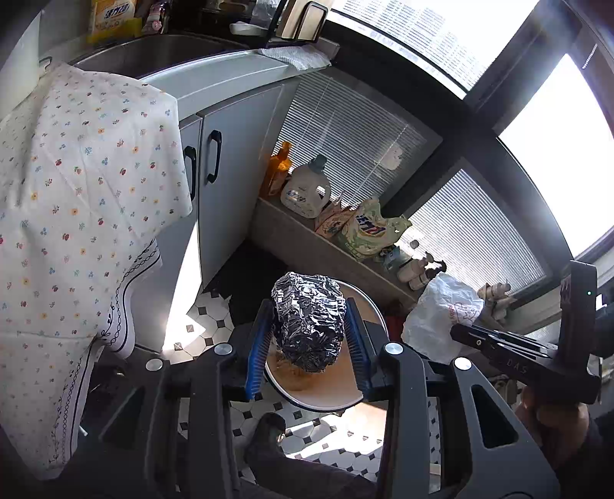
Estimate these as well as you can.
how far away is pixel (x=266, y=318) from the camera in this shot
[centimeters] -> approximately 9.9 centimeters
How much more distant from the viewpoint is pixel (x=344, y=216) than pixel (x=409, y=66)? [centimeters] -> approximately 37.4 centimeters
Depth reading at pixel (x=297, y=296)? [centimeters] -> approximately 10.6 centimeters
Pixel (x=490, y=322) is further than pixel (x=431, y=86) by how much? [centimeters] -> approximately 28.3 centimeters
